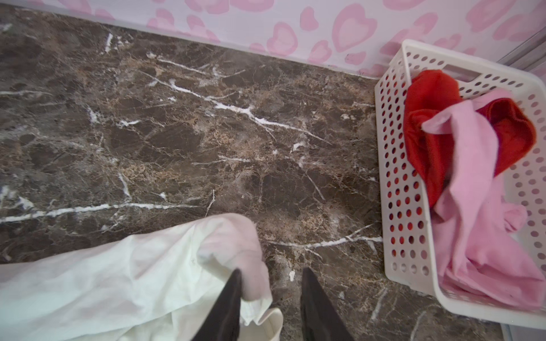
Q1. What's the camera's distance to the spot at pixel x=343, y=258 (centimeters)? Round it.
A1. Around 26 cm

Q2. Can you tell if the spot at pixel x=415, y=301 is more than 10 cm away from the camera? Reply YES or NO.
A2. YES

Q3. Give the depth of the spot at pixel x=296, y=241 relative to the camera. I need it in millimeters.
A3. Around 257 mm

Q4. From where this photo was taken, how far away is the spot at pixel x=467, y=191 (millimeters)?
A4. Around 183 mm

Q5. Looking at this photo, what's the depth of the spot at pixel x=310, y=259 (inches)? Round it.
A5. Around 10 in

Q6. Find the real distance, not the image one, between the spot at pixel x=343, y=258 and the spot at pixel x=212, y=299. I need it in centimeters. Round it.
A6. Around 17 cm

